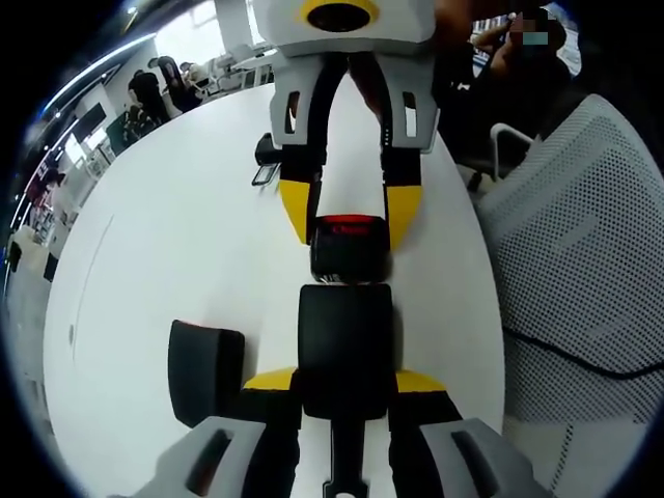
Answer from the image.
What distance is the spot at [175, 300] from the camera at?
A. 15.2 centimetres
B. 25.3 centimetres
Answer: A.
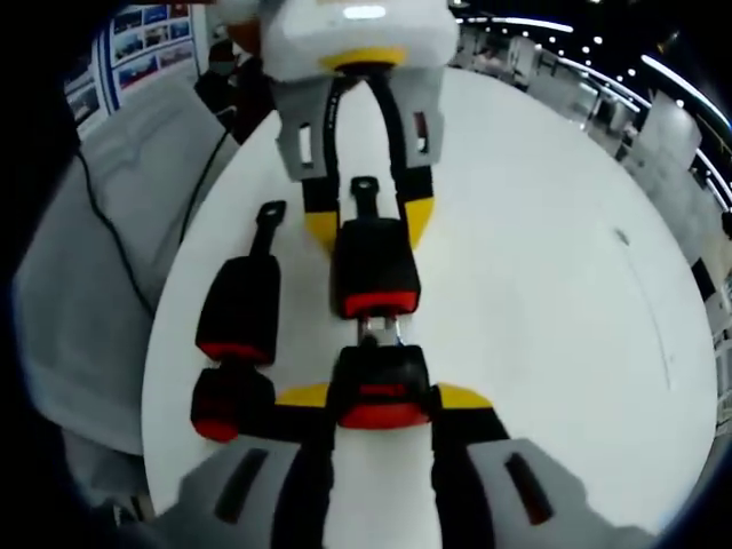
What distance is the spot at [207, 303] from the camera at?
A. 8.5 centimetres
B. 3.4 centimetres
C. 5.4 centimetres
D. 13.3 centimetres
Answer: D.
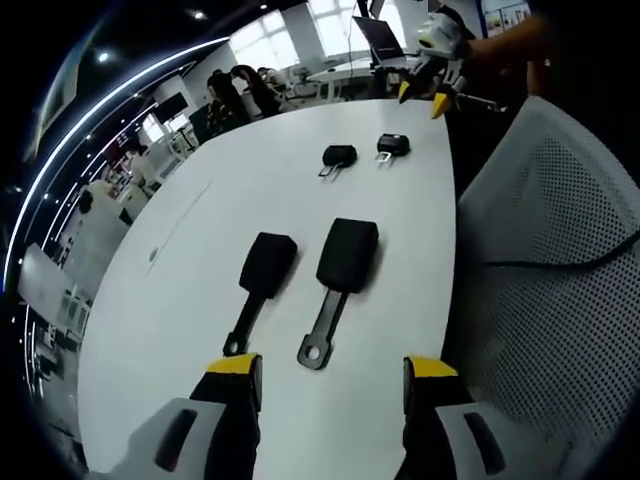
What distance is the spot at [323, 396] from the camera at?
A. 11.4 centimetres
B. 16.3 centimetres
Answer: B.
